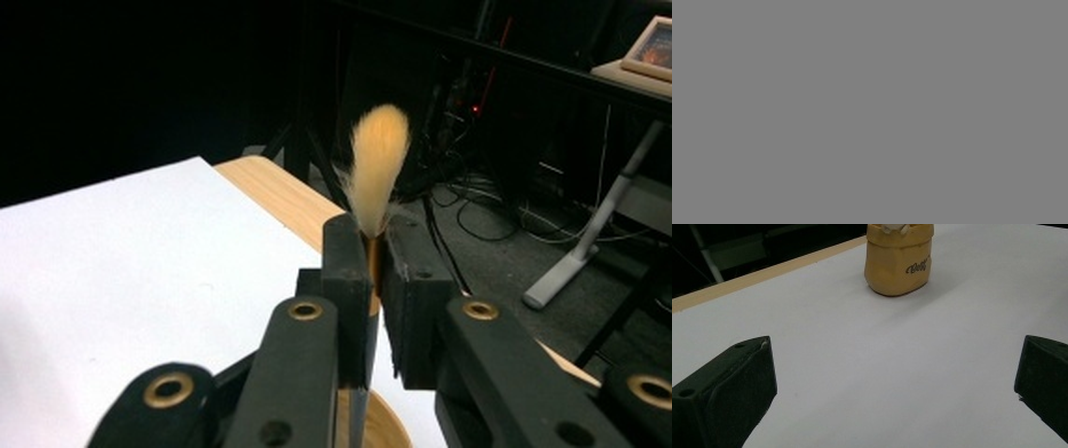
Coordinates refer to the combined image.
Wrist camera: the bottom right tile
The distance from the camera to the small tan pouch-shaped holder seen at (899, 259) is 27 cm.
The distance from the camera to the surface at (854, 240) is 56 cm.
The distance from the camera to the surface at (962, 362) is 21 cm.
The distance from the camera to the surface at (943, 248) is 42 cm.
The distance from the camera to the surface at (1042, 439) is 15 cm.
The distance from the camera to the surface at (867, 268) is 31 cm.
